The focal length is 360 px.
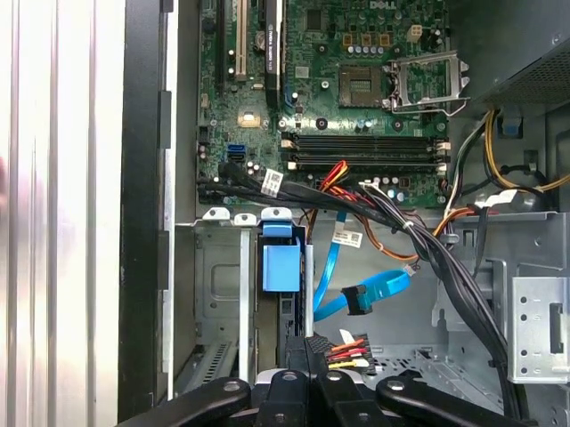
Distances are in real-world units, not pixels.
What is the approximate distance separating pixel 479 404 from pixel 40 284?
0.406 meters

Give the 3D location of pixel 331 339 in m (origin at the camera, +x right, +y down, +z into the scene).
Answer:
(0.049, 0.123, 0.356)

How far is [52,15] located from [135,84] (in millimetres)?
274

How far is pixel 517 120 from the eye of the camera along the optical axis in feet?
1.173

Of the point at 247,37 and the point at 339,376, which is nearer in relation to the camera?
the point at 339,376

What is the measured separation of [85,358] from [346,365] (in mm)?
282

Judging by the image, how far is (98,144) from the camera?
0.359m

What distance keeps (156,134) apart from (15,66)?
0.291 metres

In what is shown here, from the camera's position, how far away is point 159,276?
187 mm

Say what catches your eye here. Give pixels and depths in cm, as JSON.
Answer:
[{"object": "low grey perforated cage", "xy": [214, 363], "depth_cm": 28.9}]

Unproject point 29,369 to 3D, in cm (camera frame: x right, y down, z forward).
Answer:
(-25.6, 15.4, 35.3)

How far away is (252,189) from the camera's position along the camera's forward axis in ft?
0.928

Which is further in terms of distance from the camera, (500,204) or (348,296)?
(500,204)

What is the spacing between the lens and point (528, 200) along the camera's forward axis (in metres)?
0.343

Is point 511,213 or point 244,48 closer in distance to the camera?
point 511,213

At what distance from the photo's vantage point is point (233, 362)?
11.77 inches

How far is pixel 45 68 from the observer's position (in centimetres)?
35.9

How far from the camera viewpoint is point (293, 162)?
0.327m
